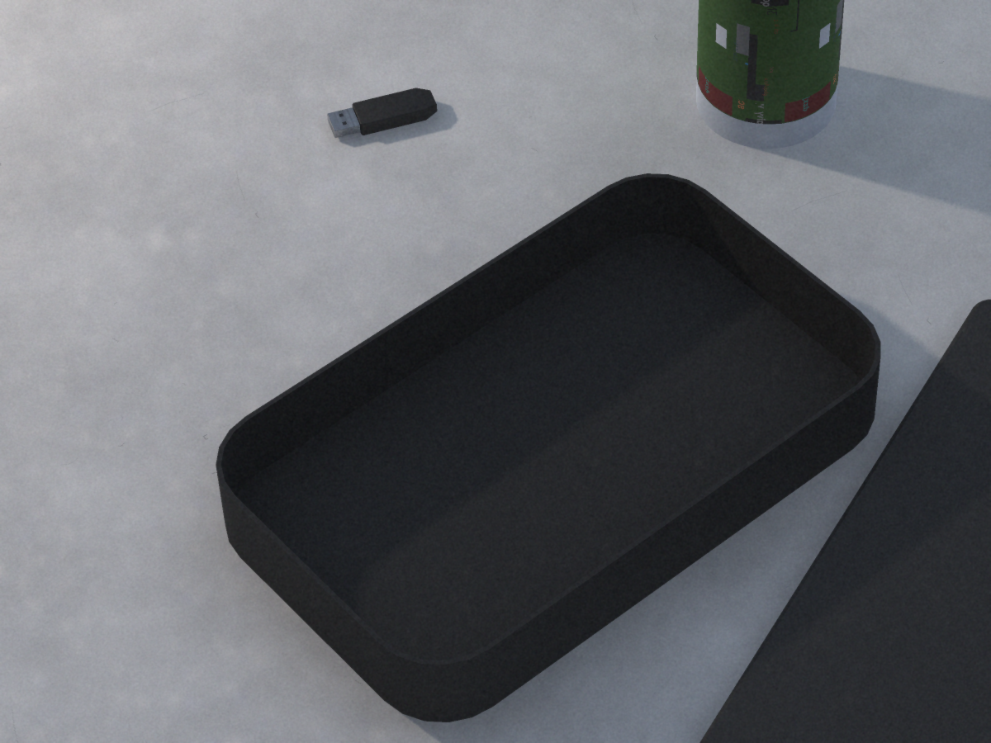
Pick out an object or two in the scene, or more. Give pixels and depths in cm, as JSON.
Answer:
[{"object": "plug", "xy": [383, 112], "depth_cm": 133.3}]

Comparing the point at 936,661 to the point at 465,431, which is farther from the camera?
the point at 465,431

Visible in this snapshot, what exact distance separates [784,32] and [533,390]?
188 millimetres

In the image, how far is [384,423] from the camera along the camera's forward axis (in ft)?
4.008

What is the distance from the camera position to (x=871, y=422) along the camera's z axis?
1.215 meters

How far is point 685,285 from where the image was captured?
126.6 cm

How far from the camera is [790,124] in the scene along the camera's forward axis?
1312 millimetres

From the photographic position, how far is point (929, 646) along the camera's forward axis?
1131mm

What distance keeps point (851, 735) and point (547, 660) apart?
118mm

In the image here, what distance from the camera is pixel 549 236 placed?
1.247 meters

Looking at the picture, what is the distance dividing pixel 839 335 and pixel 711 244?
76 millimetres

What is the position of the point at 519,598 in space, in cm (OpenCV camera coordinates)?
(0.9, 8.8, 116.2)

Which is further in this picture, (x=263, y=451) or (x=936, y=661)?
(x=263, y=451)

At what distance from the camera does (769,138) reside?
51.85 inches

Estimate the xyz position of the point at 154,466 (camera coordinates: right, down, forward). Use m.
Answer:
(-0.137, 0.038, 1.214)

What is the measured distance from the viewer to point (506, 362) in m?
1.241

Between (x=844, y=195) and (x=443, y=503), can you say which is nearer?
(x=443, y=503)

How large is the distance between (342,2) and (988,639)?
0.454 metres
